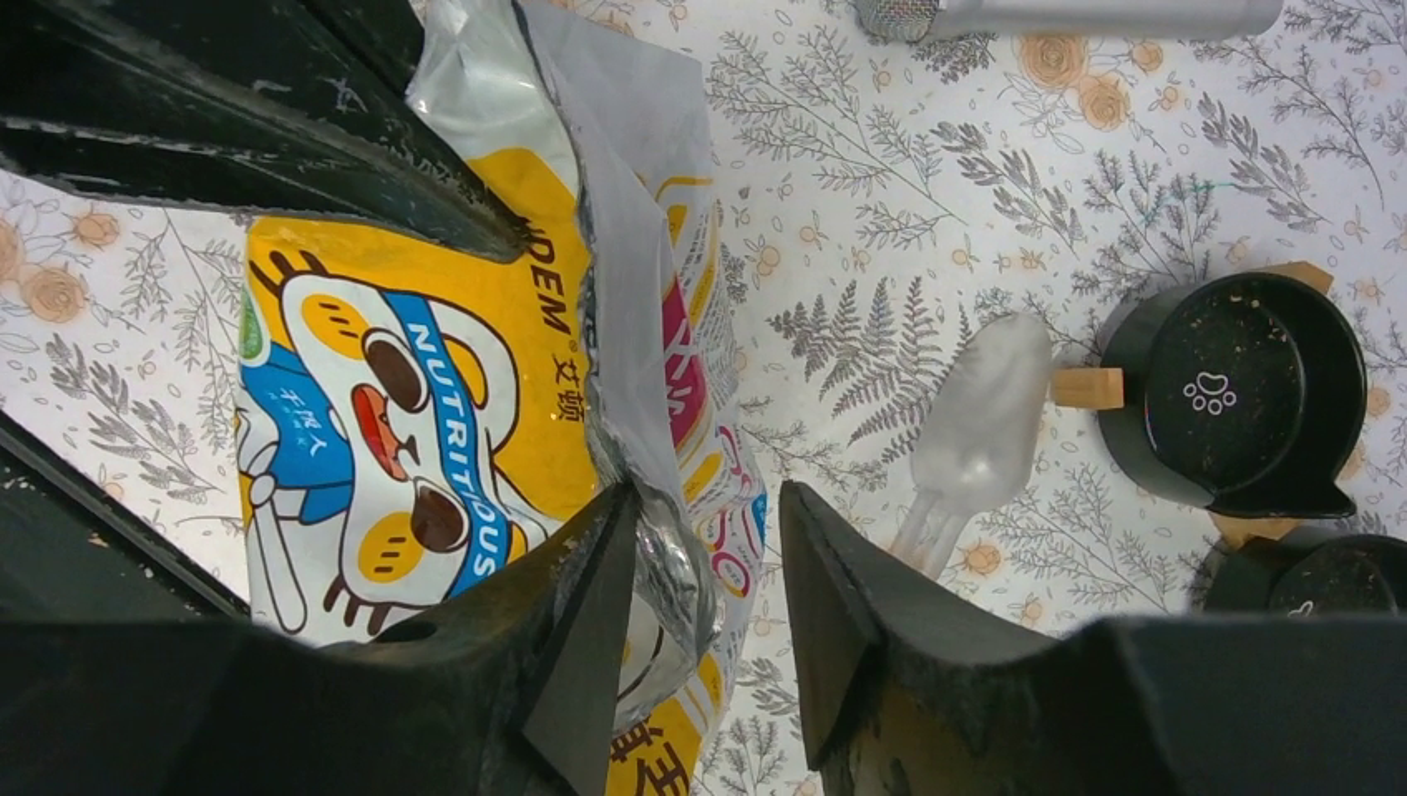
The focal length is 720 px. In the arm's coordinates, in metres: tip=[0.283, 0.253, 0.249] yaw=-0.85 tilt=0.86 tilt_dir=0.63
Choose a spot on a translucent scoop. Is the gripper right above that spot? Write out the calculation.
Translucent scoop: at (974, 451)
Going straight down, the gripper lands at: (668, 429)
Error right in the image ~ 0.164 m
Error up in the image ~ -0.012 m
Image right, in the arm's axes = (cos(yaw), sin(yaw)) = (cos(-0.85), sin(-0.85)) = (0.660, -0.751)
Image up, in the arm's axes = (-sin(yaw), cos(yaw)) = (0.751, 0.660)
Move = error right * image right + error up * image up = 0.164 * (0.660, -0.751) + (-0.012) * (0.751, 0.660) = (0.099, -0.131) m
Target = tip + move = (0.283, 0.253) + (0.099, -0.131) = (0.382, 0.122) m
Length of the move = sqrt(0.099**2 + (-0.131)**2) = 0.164 m
Lined up (within 0.02 m)? 0.164 >= 0.02, so no
